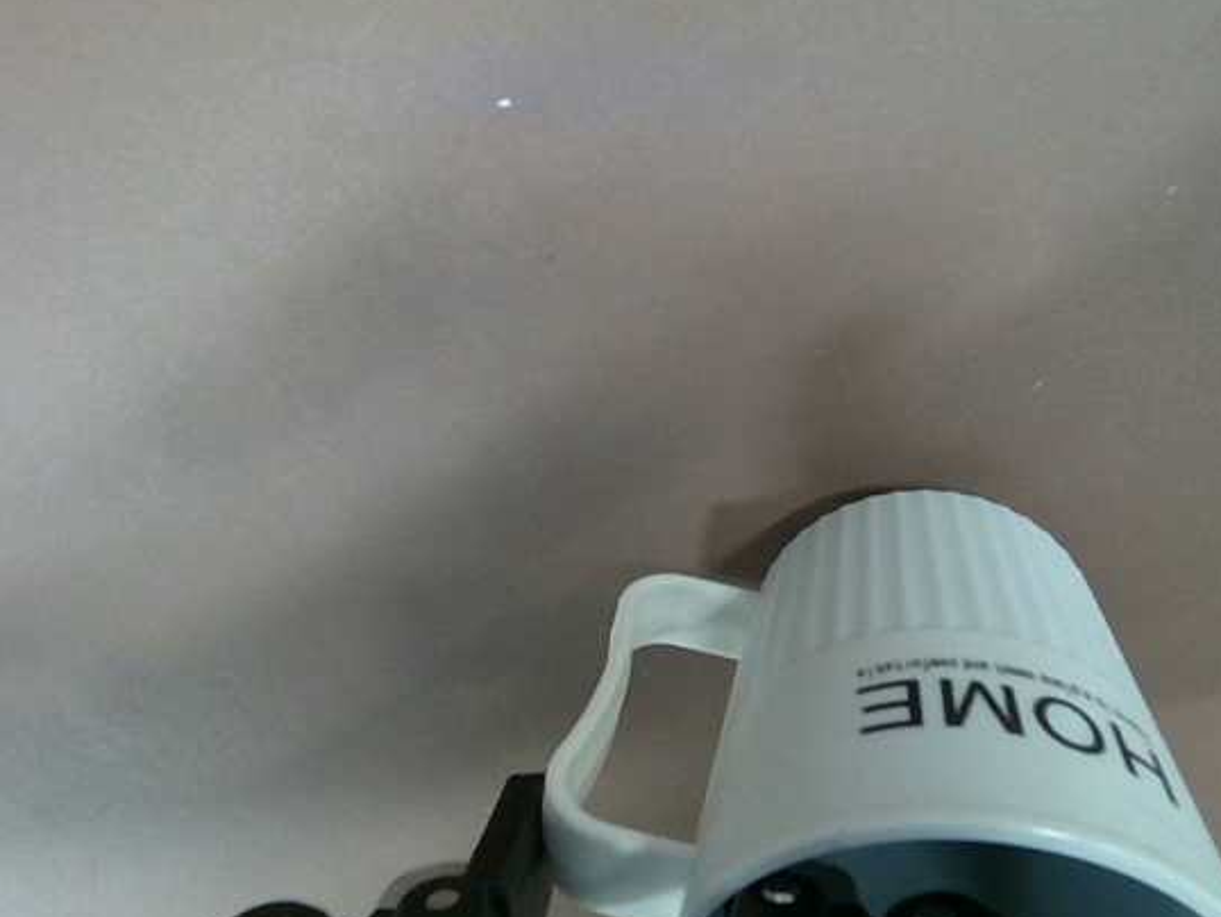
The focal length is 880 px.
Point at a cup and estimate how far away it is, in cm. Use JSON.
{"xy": [942, 732], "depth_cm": 12.6}
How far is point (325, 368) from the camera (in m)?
0.208
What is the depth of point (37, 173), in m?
0.196
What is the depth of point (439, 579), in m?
0.232
